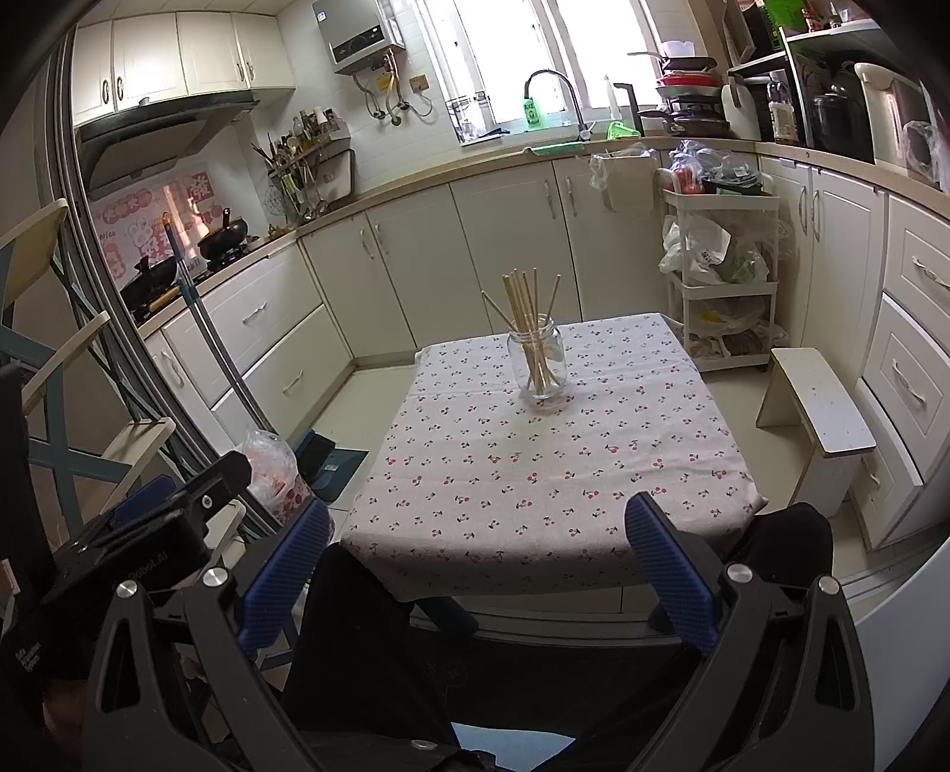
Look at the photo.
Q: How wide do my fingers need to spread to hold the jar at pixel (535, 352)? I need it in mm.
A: Looks like 82mm.
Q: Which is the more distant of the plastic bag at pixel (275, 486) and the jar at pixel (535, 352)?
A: It would be the plastic bag.
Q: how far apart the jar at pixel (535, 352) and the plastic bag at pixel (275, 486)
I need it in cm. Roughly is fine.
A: They're about 74cm apart.
